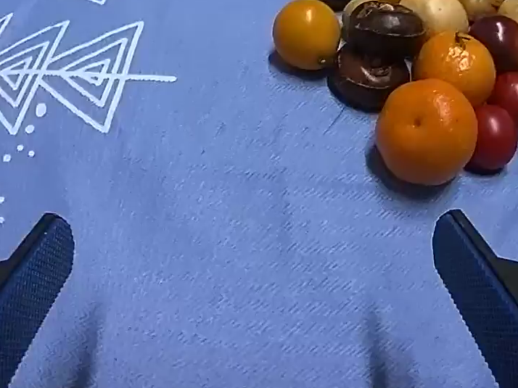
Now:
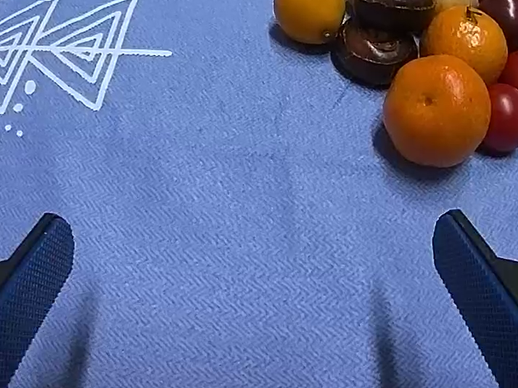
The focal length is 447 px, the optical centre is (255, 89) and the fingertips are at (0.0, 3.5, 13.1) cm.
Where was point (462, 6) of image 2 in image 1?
[452, 32]
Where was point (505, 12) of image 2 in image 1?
[494, 36]
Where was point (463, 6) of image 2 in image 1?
[453, 31]
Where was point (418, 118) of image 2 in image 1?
[408, 139]
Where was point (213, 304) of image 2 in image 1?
[215, 313]
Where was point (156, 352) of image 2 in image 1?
[161, 358]
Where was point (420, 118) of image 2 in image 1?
[410, 139]
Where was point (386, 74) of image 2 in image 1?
[379, 97]
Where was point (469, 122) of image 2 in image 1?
[456, 143]
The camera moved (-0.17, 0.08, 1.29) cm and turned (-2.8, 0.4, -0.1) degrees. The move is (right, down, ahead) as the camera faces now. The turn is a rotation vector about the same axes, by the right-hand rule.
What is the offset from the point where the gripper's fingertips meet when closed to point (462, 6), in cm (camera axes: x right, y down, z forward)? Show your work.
Same point in image 1: (452, 32)
Lens distortion: too large to triangulate
Estimated depth ≈ 20.6 cm
Right of the camera ≈ 10.5 cm
Down from the camera ≈ -4.2 cm
Offset = (right, down, depth) - fingertips = (10.5, -4.2, 20.6) - (0.0, 3.5, 13.1) = (10.5, -7.7, 7.5) cm
Would the fingertips close on that exact spot? no
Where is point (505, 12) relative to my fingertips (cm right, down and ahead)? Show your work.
Same point in image 1: (494, 36)
Lens distortion: too large to triangulate
Estimated depth ≈ 21.4 cm
Right of the camera ≈ 13.6 cm
Down from the camera ≈ -4.2 cm
Offset = (right, down, depth) - fingertips = (13.6, -4.2, 21.4) - (0.0, 3.5, 13.1) = (13.6, -7.7, 8.3) cm
Would the fingertips close on that exact spot? no
